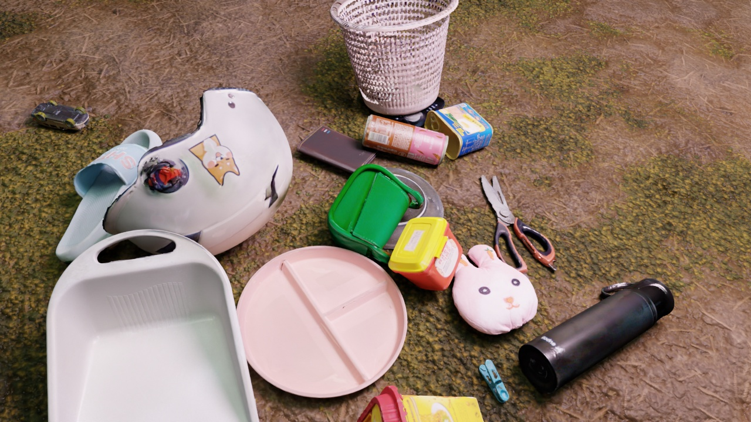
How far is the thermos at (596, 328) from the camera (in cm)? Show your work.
Opposite edges: (527, 379), (663, 283)
Physical size across the view ≈ 23.2 cm
Apparent size = √((663 − 527)² + (379 − 283)²) = 166 px
Focal length ≈ 540 px
Distance = focal length × physical size / apparent size = 540 × 23.2 / 166 = 75.5 cm
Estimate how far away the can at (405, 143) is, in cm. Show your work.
Opposite edges: (364, 129), (445, 151)
Physical size across the view ≈ 15.0 cm
Apparent size = √((445 − 364)² + (151 − 129)²) = 84 px
Distance = focal length × physical size / apparent size = 540 × 15.0 / 84 = 96.4 cm
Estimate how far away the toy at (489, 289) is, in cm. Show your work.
Opposite edges: (488, 245), (488, 334)
Physical size across the view ≈ 13.0 cm
Apparent size = 334 − 245 = 89 px
Distance = focal length × physical size / apparent size = 540 × 13.0 / 89 = 78.9 cm
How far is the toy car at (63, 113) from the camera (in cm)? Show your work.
Opposite edges: (33, 109), (88, 122)
Physical size across the view ≈ 9.7 cm
Apparent size = √((88 − 33)² + (122 − 109)²) = 57 px
Distance = focal length × physical size / apparent size = 540 × 9.7 / 57 = 91.9 cm
